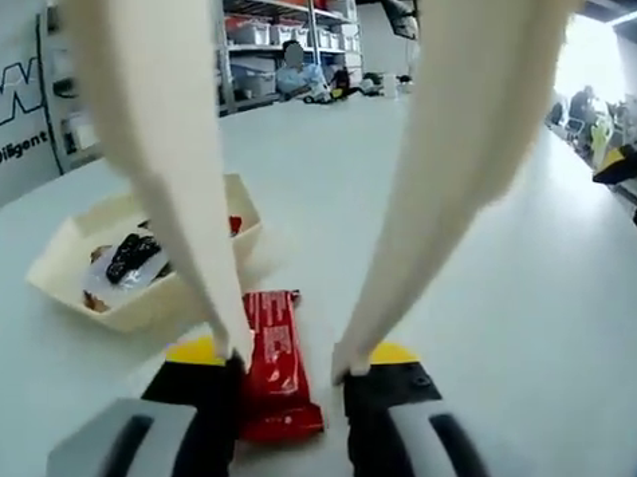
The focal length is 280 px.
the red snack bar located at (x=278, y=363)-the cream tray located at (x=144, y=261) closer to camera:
The red snack bar.
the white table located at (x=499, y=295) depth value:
0.5 ft.
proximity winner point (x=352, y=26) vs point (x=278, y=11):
Point (x=278, y=11).
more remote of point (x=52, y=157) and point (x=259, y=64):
Point (x=259, y=64).
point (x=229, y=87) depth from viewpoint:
6.8 ft.
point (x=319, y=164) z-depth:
1.2 ft.
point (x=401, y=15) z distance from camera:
4.8 ft.
